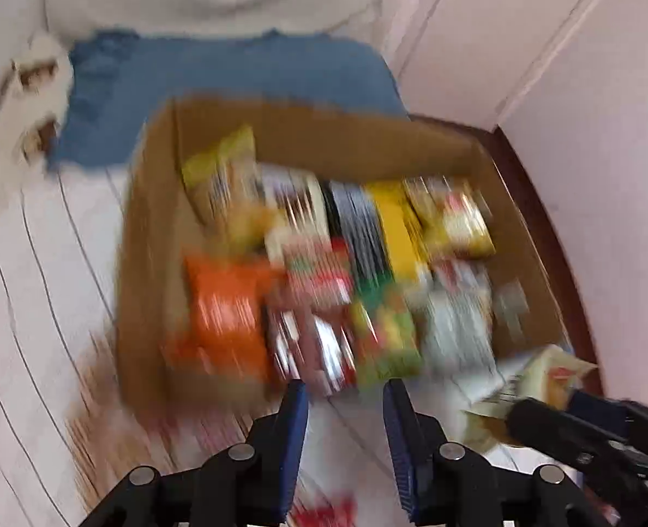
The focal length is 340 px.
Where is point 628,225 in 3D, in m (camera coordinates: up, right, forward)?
(0.241, 1.481, 1.142)

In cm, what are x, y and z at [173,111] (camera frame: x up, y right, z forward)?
(11.8, -11.5, 22.1)

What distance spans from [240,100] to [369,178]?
158 mm

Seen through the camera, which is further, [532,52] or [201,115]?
[532,52]

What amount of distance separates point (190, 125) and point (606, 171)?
186.3 centimetres

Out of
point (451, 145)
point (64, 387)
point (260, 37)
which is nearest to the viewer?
point (64, 387)

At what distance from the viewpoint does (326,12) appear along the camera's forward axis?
1091 mm

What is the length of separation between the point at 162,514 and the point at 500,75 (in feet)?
7.192

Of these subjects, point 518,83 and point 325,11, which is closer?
point 325,11

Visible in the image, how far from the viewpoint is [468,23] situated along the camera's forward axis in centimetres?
124.9

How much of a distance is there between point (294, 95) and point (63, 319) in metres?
0.947

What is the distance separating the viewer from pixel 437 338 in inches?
10.78

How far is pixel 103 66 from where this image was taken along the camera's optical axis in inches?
33.26

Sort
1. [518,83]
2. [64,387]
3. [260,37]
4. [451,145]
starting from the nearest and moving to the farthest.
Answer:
1. [64,387]
2. [451,145]
3. [260,37]
4. [518,83]

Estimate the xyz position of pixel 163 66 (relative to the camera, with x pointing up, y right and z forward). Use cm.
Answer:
(67.6, -54.5, 90.3)

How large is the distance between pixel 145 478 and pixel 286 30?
4.818 feet

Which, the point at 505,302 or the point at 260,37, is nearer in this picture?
the point at 505,302

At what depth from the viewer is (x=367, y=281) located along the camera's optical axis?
28.7cm

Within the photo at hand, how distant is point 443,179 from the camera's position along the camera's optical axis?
35.2cm

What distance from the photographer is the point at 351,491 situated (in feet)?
0.779

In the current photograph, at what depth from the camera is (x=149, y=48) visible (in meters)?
0.929

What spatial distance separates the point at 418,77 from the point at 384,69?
53.7cm

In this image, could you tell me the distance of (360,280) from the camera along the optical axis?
28.6 centimetres
